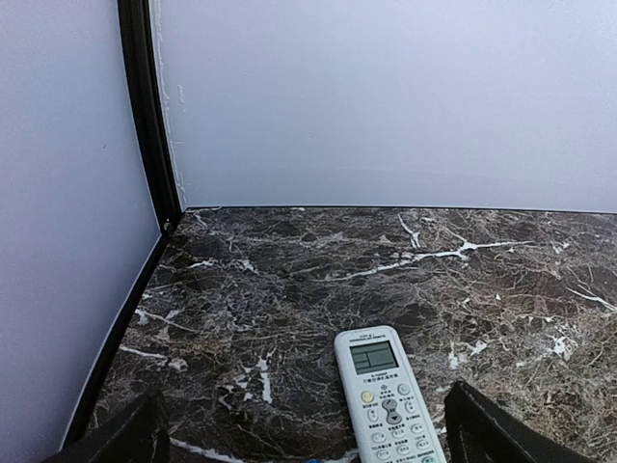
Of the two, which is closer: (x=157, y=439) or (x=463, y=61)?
(x=157, y=439)

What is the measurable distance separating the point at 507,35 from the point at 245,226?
42.6 centimetres

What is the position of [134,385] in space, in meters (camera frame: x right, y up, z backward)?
(-0.129, -0.118, -0.216)

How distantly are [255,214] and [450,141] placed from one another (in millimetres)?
280

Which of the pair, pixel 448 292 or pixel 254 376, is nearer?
pixel 254 376

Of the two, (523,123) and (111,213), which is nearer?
(111,213)

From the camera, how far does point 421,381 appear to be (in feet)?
0.722

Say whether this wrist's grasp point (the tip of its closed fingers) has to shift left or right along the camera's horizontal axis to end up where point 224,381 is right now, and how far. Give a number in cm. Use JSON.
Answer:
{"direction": "left", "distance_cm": 5.9}

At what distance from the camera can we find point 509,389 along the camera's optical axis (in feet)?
0.664

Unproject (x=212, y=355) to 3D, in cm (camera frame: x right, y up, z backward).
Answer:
(-7.0, -9.7, -24.4)

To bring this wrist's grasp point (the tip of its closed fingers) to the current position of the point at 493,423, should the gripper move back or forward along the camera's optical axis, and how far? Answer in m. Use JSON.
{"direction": "back", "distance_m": 0.029}

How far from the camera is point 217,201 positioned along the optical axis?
0.466 m

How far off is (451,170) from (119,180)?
43.3cm

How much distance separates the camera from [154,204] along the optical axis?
1.384 feet

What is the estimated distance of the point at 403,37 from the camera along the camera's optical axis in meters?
0.336

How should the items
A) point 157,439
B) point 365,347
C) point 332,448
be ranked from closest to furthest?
point 157,439 < point 332,448 < point 365,347

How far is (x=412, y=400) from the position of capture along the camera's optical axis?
0.612 ft

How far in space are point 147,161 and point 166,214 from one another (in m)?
0.080

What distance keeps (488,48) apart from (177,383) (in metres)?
0.497

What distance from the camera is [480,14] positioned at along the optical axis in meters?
0.309

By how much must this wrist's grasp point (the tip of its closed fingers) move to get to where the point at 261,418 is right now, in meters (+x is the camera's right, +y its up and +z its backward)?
(-0.029, -0.072, -0.109)

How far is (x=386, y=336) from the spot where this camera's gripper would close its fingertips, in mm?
155

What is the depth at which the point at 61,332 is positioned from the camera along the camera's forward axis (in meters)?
0.217

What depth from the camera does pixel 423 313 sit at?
10.90 inches

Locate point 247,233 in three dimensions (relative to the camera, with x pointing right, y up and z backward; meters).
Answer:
(-0.062, -0.001, -0.383)

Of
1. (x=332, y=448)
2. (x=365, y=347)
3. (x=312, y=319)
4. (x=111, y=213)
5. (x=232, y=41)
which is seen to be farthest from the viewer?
(x=232, y=41)

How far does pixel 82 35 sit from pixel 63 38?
3.3 cm
